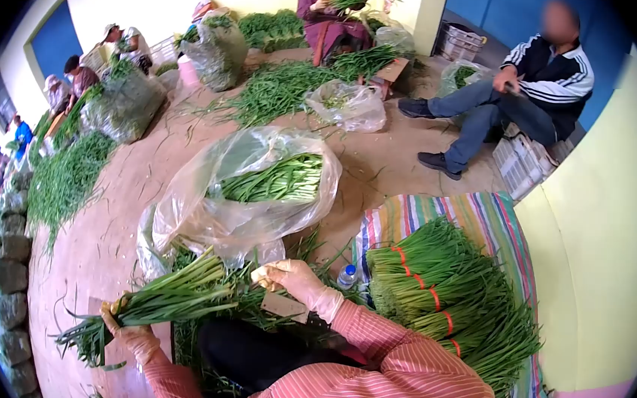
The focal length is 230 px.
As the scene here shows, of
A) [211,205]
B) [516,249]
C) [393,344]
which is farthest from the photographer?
[516,249]

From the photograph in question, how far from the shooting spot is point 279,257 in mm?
739

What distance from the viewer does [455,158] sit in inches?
41.95

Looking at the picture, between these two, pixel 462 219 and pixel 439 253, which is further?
pixel 462 219

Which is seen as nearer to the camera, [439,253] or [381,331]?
[381,331]

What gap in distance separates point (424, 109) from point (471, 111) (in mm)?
273

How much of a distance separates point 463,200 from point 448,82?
81.0 cm

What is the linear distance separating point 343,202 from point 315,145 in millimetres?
385

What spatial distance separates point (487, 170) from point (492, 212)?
345mm

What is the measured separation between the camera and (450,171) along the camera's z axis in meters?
1.115

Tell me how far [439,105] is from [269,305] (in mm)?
1242

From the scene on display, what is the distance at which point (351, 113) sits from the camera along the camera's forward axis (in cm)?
125.5

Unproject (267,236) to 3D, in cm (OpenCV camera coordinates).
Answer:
(-16.8, 12.4, 74.5)

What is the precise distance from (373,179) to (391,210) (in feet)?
0.825

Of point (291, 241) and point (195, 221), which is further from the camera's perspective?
point (291, 241)

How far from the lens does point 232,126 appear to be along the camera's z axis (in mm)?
1368

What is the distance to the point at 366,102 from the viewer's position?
1273mm

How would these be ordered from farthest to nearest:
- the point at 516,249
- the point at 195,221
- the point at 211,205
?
the point at 516,249, the point at 211,205, the point at 195,221

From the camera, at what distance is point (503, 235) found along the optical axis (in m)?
0.953

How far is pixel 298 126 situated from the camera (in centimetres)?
138.3

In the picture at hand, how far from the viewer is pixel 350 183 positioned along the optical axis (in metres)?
1.126

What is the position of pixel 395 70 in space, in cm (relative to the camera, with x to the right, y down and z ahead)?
(48.5, -83.0, 126.0)

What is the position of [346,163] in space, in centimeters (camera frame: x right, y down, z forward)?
(14.5, -18.8, 118.8)
